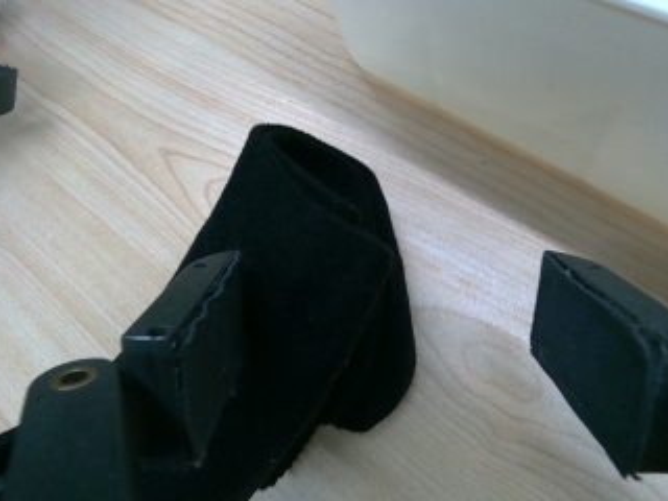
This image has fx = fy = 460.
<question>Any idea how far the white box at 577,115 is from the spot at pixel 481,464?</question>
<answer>Just about 10.2 centimeters.</answer>
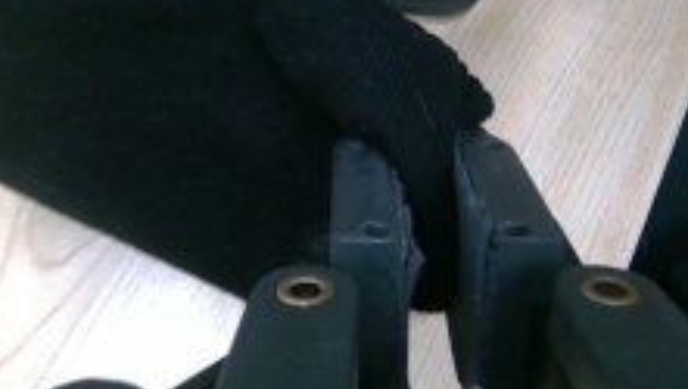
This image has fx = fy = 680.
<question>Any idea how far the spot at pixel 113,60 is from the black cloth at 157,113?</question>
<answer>Just about 0.9 centimeters.</answer>
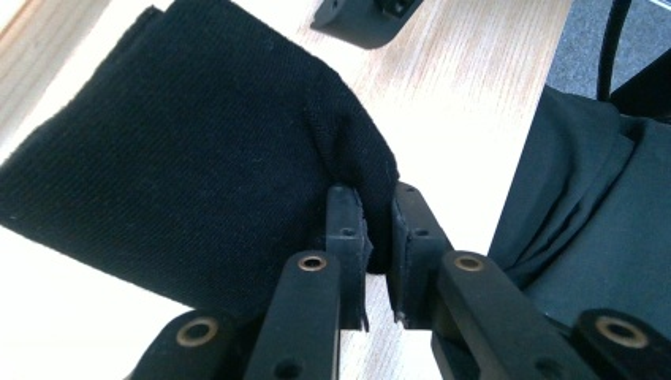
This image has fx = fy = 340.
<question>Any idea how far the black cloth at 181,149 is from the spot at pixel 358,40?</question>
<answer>Just about 6.2 centimeters.</answer>
